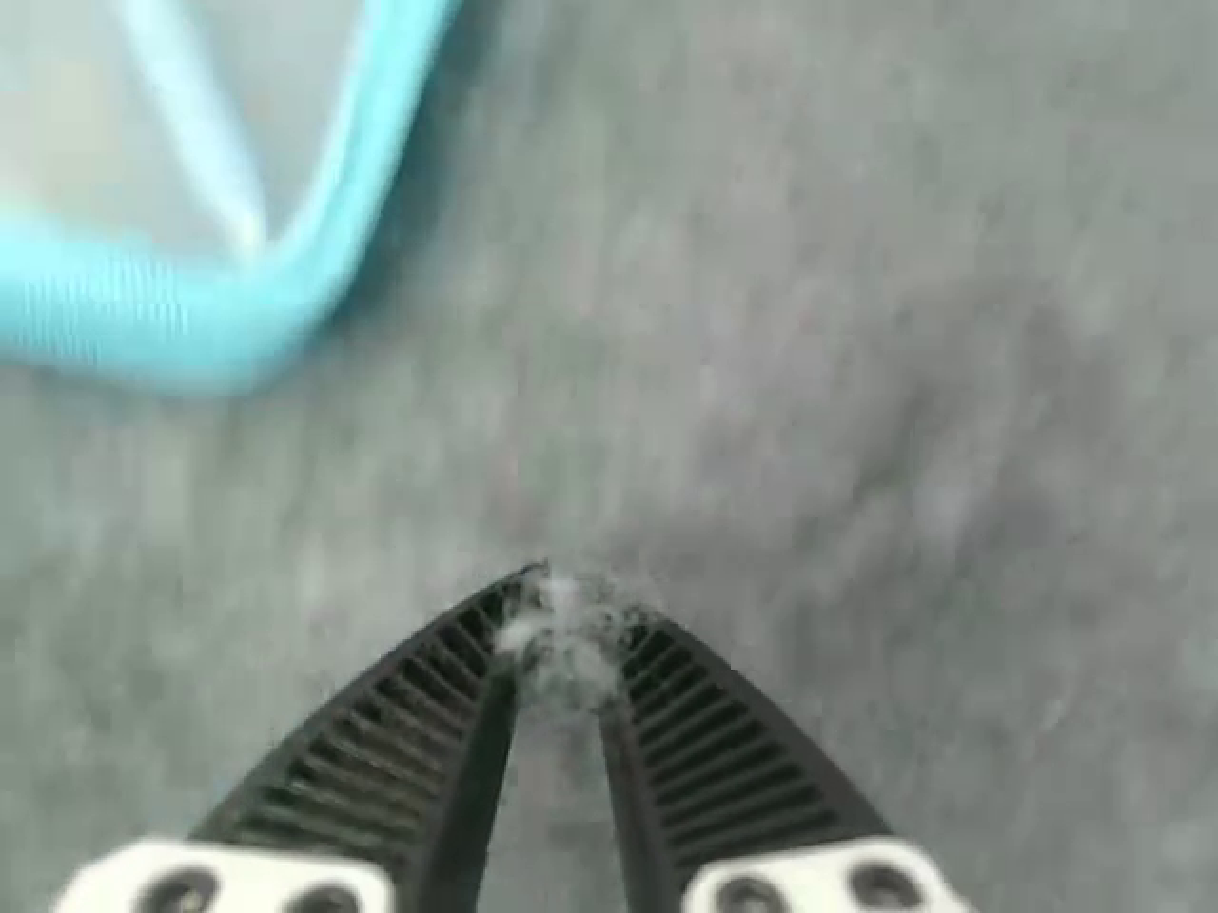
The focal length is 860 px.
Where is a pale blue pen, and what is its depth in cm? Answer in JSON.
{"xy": [200, 118], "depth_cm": 16.6}
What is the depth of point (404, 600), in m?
0.147
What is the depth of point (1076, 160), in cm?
19.0
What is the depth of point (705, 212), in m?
0.175
